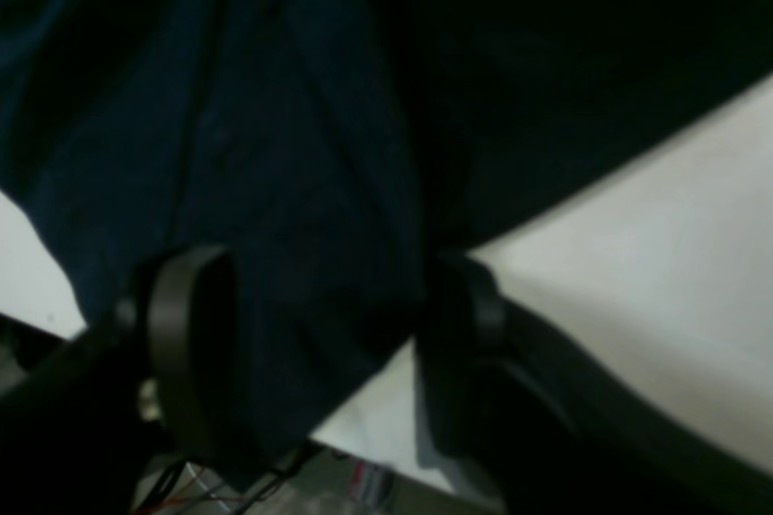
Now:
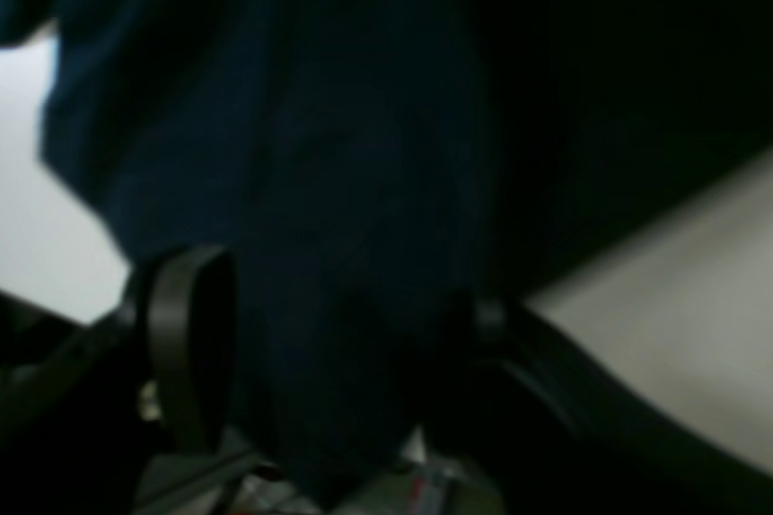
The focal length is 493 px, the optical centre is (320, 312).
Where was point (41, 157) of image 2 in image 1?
out of view
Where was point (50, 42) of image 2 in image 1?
out of view
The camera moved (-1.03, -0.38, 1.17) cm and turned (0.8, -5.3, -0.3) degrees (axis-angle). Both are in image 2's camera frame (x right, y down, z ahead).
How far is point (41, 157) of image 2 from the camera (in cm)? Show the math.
Same point in image 1: out of view, so can't triangulate
Estimated depth ≈ 20.1 cm
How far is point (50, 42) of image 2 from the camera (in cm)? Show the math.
Same point in image 1: out of view, so can't triangulate
Estimated depth ≈ 19.3 cm
